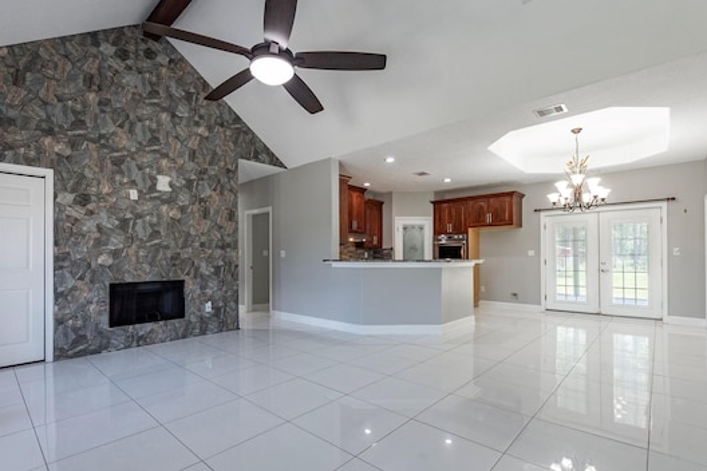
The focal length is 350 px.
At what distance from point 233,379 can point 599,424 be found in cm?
283

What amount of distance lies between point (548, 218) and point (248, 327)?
6314 mm

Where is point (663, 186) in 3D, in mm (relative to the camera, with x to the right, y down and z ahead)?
(5244, -807, 6364)

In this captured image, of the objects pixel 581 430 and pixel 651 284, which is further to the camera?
pixel 651 284

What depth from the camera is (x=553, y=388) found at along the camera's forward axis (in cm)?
303

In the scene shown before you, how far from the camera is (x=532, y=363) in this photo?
147 inches

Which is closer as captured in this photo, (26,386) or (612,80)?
(26,386)

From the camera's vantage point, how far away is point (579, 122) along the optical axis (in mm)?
5346

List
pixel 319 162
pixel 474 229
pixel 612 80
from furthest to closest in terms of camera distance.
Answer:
pixel 474 229, pixel 319 162, pixel 612 80

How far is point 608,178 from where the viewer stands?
6859 millimetres

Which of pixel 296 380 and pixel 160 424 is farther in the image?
pixel 296 380

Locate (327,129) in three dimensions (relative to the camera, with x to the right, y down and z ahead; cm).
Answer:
(-40, -154, 516)

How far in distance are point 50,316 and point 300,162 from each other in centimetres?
406

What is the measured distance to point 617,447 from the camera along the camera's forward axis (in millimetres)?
2114

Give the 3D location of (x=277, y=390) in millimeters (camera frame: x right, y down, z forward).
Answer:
(-644, 1305, 2825)

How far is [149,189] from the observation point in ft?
14.7

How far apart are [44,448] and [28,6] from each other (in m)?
3.77

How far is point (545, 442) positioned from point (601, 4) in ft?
10.7

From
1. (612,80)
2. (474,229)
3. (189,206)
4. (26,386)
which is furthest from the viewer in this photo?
(474,229)

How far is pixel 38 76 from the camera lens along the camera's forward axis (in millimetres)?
3651

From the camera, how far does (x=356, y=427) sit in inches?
87.7

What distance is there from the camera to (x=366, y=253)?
8159 millimetres

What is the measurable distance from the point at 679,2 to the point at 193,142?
521cm
